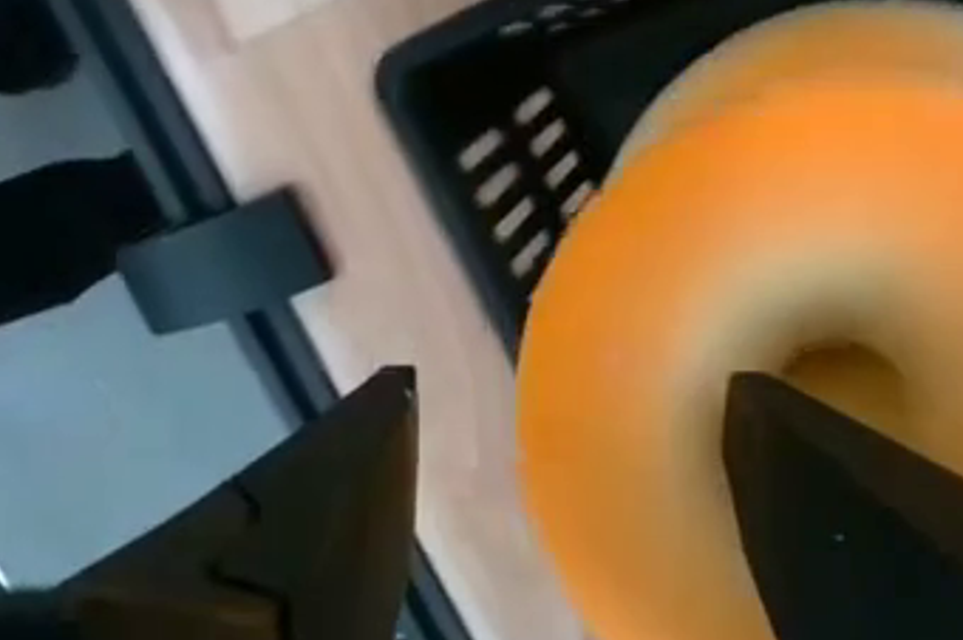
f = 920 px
What distance is the orange donut at column 868, row 213 from the robot's fingertips (centimetres)? Tell me briefly.
=> The gap is 3.9 centimetres.
